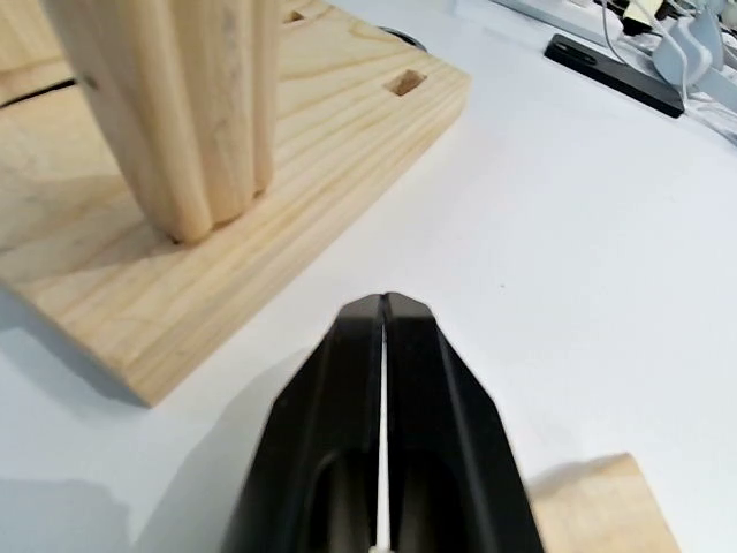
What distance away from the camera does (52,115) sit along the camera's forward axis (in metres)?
0.128

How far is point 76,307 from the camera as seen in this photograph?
0.091 metres

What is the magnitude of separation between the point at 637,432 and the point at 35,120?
0.247 m

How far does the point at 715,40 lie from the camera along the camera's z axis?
0.403 meters

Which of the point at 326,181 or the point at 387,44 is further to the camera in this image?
the point at 387,44

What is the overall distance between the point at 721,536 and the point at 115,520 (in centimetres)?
18.1

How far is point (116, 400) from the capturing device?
0.098 m

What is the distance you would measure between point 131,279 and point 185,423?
0.142 feet

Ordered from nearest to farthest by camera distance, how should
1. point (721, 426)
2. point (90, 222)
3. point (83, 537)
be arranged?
point (83, 537), point (90, 222), point (721, 426)

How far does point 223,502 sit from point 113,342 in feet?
0.164

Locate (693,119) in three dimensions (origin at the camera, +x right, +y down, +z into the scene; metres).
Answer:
(0.353, -0.191, 0.382)

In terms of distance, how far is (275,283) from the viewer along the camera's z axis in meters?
0.125

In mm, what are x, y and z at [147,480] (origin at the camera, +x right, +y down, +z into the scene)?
(-59, 49, 90)

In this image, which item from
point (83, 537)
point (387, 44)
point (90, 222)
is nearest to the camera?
point (83, 537)

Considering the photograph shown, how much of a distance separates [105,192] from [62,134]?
3.6 centimetres

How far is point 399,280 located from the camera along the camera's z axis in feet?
0.462

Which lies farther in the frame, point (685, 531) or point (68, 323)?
point (685, 531)

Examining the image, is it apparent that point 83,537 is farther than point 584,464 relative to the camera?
No

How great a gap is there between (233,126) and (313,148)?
6.2 centimetres

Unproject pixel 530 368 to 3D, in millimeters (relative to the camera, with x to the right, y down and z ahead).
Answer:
(59, 29, 135)

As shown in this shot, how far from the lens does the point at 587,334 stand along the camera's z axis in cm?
15.2

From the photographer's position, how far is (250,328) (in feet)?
0.386

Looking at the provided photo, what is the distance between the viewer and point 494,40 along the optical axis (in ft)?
1.201
